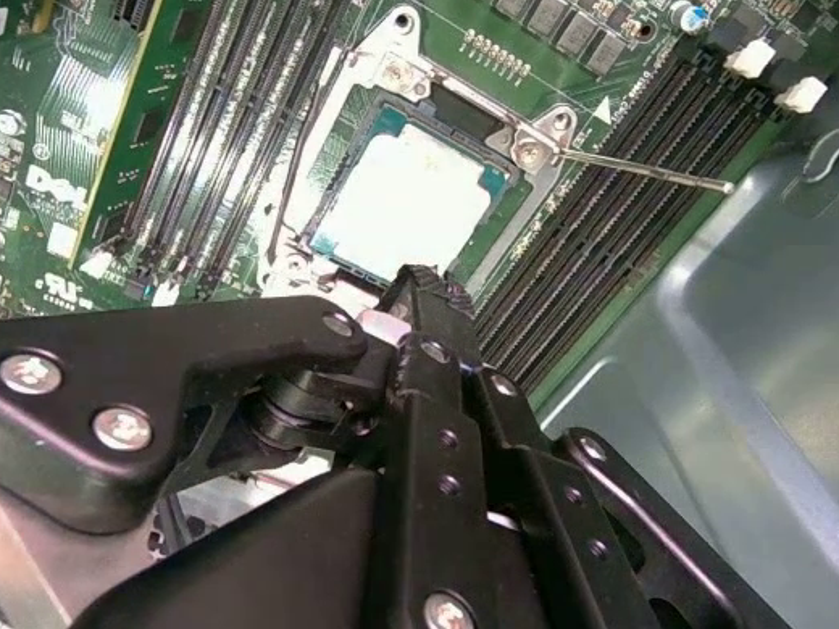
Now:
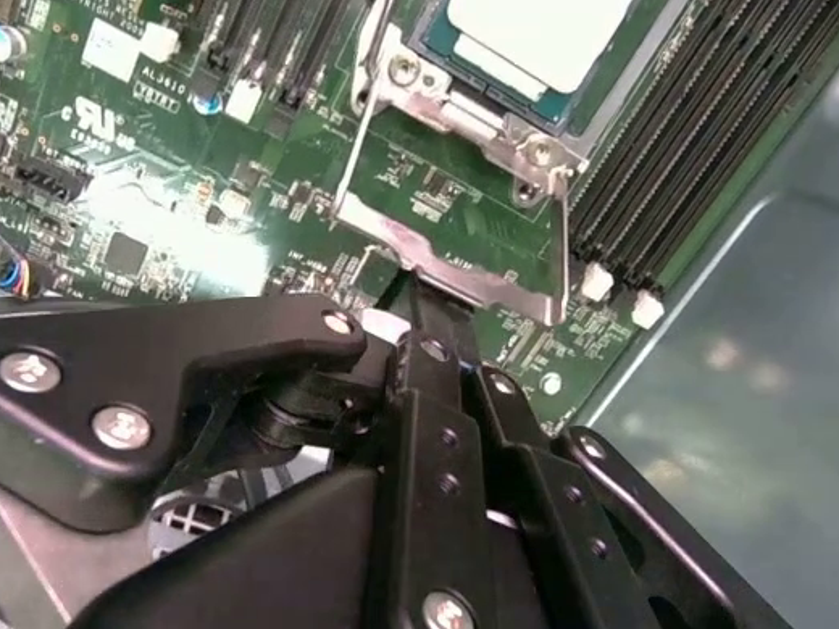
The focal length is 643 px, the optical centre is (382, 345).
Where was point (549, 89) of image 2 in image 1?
hidden
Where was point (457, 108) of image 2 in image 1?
[342, 292]
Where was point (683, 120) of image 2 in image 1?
[536, 296]
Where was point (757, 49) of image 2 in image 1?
[597, 246]
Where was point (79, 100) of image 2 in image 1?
[48, 275]
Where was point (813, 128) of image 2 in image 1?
[647, 308]
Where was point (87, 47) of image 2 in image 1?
[50, 240]
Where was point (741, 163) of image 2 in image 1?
[590, 325]
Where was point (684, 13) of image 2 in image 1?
[533, 219]
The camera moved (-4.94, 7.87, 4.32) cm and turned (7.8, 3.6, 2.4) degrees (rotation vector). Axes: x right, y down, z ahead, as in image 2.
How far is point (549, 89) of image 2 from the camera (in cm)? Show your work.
Match in image 1: hidden, so can't triangulate
Estimated depth: about 17.8 cm
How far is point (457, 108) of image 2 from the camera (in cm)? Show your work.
Match in image 1: (342, 292)
Lens distortion: small
With the camera's turn undone = (342, 292) rotated by (-7.8, -3.6, -2.4) degrees = (301, 382)
Shift in y = 382 - 108 = 274 px
Pixels from centre = 382 - 345 = 37 px
Depth = (focal length * move down - pixels from centre * move ahead) / shift = (643 * 7.87 - 37 * 4.32) / 274 = (5060.41 - 159.84) / 274 = 4900.57 / 274 = 17.9 cm
